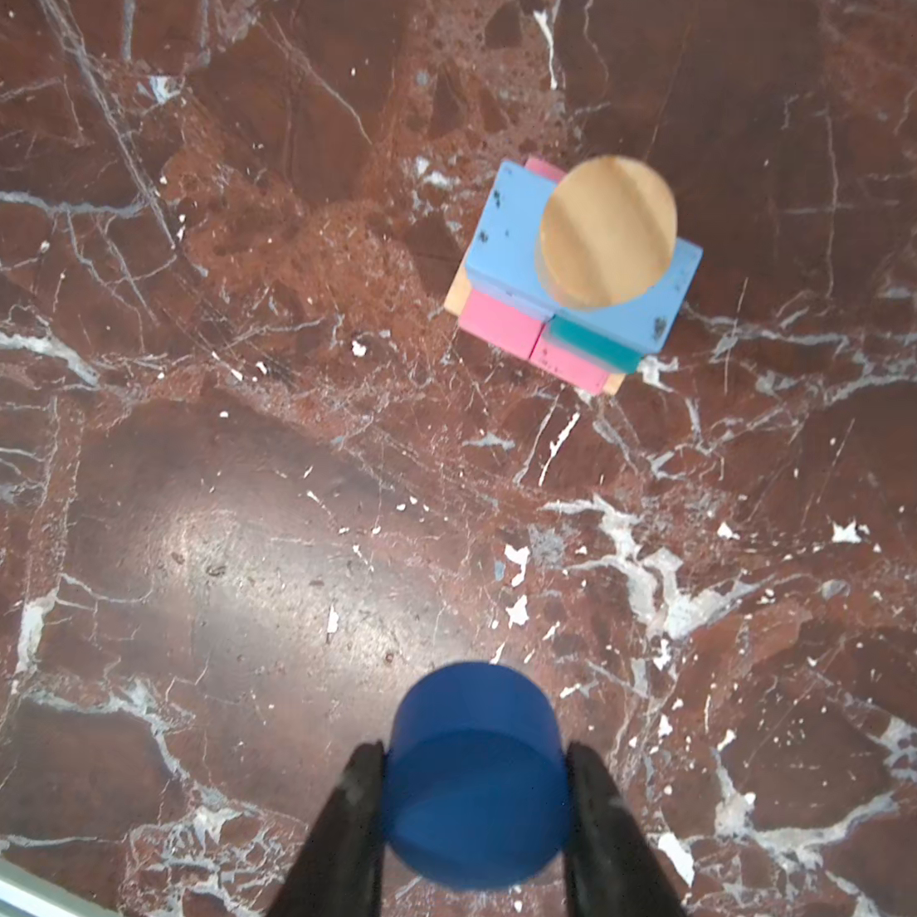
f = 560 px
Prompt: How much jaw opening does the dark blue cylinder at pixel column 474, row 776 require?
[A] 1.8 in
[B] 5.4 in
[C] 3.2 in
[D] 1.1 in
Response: D

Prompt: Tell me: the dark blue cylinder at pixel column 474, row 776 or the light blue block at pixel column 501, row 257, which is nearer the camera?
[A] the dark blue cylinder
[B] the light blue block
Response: A

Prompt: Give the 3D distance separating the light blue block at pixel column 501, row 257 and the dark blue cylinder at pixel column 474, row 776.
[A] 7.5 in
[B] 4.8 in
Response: B

